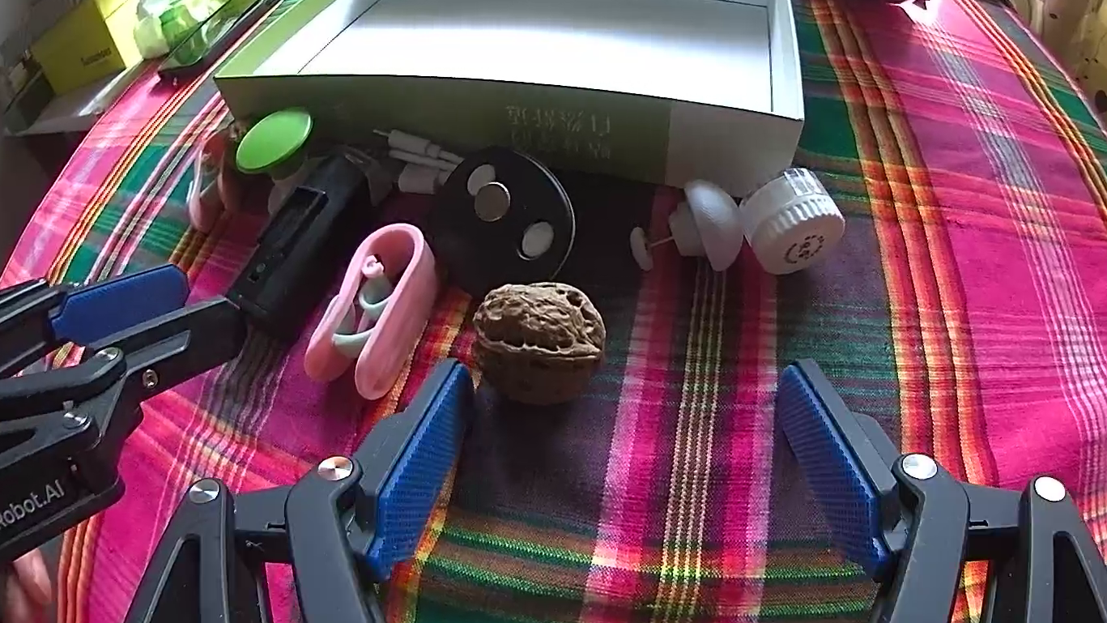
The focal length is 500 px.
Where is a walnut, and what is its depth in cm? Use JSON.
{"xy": [542, 335], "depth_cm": 10.3}
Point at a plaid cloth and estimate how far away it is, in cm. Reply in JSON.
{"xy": [627, 569], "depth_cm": 9.2}
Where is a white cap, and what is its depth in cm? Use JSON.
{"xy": [794, 218], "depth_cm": 12.2}
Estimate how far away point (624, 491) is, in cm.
10.4
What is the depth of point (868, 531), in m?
0.061
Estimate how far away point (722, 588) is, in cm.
8.8
